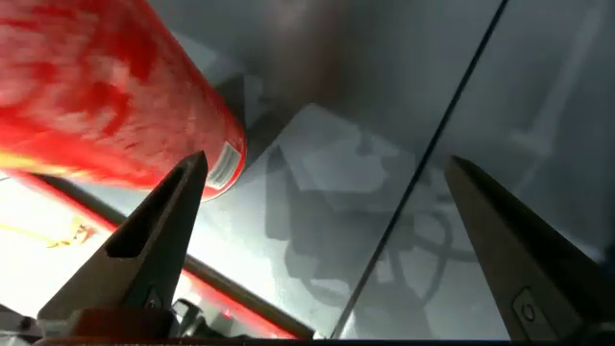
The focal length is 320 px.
The estimated depth of point (302, 221) from the camera is 20.7 cm.
From the lens, point (528, 307) is about 7.9 cm away.
The z-distance from the camera to point (454, 271) is 19.9 cm.
The distance of point (334, 254) from point (302, 221) is about 2.9 cm.
Point (334, 254) appears at a camera distance of 20.2 cm.
